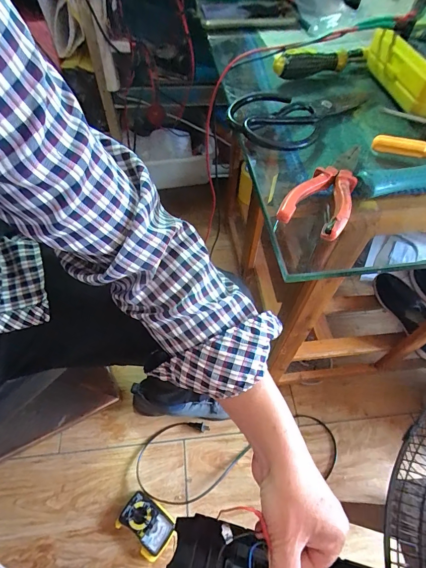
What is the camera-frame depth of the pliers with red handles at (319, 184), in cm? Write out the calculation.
Edges: (354, 147), (335, 239)
Real size across the line of sight ≈ 8.2 cm
Apparent size = √((354 - 335)² + (239 - 147)²) = 94 px
Focal length ≈ 320 px
Depth = focal length × real size / apparent size = 320 × 8.2 / 94 = 27.9 cm
